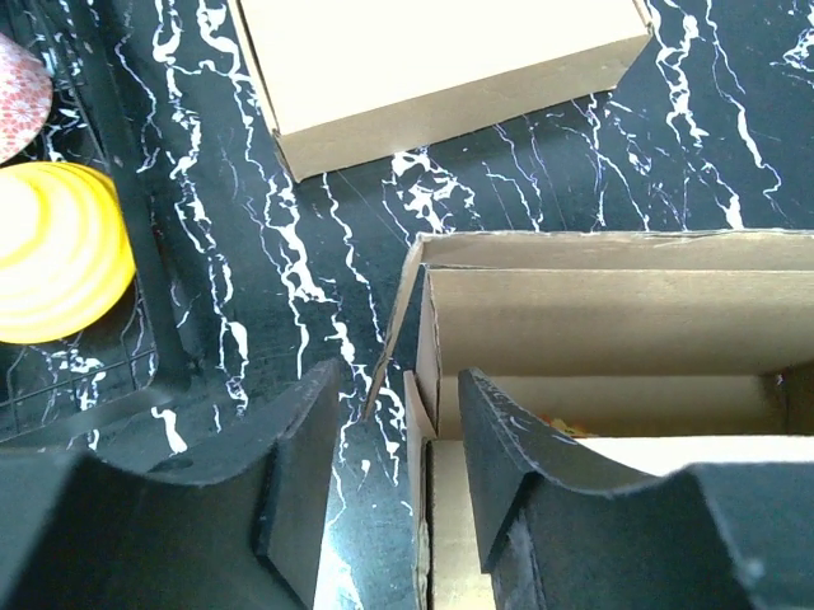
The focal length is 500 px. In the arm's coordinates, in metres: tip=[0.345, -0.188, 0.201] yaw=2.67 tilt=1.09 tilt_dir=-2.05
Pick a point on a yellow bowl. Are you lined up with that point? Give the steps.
Yellow bowl: at (66, 257)
Where the gripper would land, going straight down: (399, 401)
Gap right in the image: about -0.199 m
Gap up in the image: about 0.078 m
Image right, in the arm's axes = (cos(yaw), sin(yaw)) = (cos(2.67), sin(2.67)) = (-0.891, 0.454)
Image up, in the arm's axes = (-sin(yaw), cos(yaw)) = (-0.454, -0.891)
Move = gap right * image right + gap up * image up = -0.199 * (-0.891, 0.454) + 0.078 * (-0.454, -0.891) = (0.142, -0.160) m
Goal = tip + move = (0.345, -0.188) + (0.142, -0.160) = (0.487, -0.348) m
Length of the move = sqrt(0.142^2 + (-0.160)^2) = 0.214 m
Lined up (within 0.02 m)? 0.214 >= 0.02, so no
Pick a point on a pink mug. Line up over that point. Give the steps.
Pink mug: at (27, 89)
Where the gripper would land, going straight down: (399, 401)
Gap right in the image: about -0.258 m
Gap up in the image: about 0.205 m
Image right, in the arm's axes = (cos(yaw), sin(yaw)) = (cos(2.67), sin(2.67)) = (-0.891, 0.454)
Image up, in the arm's axes = (-sin(yaw), cos(yaw)) = (-0.454, -0.891)
Move = gap right * image right + gap up * image up = -0.258 * (-0.891, 0.454) + 0.205 * (-0.454, -0.891) = (0.137, -0.300) m
Goal = tip + move = (0.345, -0.188) + (0.137, -0.300) = (0.482, -0.488) m
Length of the move = sqrt(0.137^2 + (-0.300)^2) = 0.330 m
Lined up before the move (within 0.02 m)? 0.330 >= 0.02, so no
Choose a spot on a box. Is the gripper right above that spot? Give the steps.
Box: at (363, 81)
Where the gripper would land, going straight down: (399, 401)
Gap right in the image: about -0.026 m
Gap up in the image: about 0.197 m
Image right, in the arm's axes = (cos(yaw), sin(yaw)) = (cos(2.67), sin(2.67)) = (-0.891, 0.454)
Image up, in the arm's axes = (-sin(yaw), cos(yaw)) = (-0.454, -0.891)
Move = gap right * image right + gap up * image up = -0.026 * (-0.891, 0.454) + 0.197 * (-0.454, -0.891) = (-0.066, -0.187) m
Goal = tip + move = (0.345, -0.188) + (-0.066, -0.187) = (0.279, -0.375) m
Length of the move = sqrt((-0.066)^2 + (-0.187)^2) = 0.198 m
Lined up (within 0.02 m)? 0.198 >= 0.02, so no
